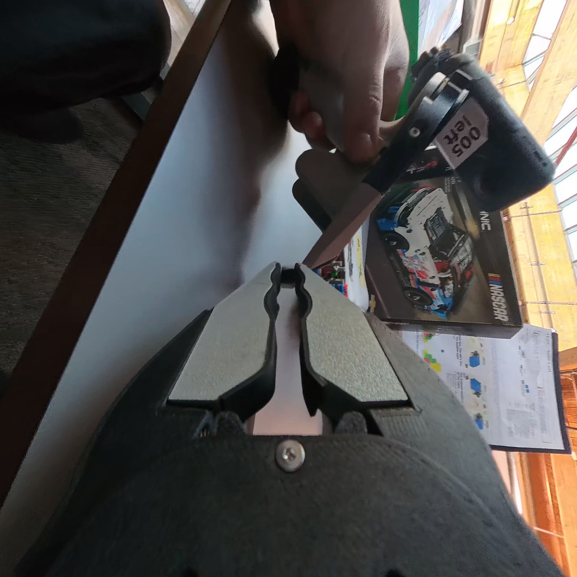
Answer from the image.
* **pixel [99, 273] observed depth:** 85 mm
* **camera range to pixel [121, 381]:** 89 mm
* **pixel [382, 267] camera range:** 547 mm
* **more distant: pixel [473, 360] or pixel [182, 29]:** pixel [182, 29]
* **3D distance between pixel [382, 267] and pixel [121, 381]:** 540 mm
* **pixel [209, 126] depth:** 127 mm
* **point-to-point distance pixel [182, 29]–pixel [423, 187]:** 926 mm
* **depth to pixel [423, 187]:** 603 mm
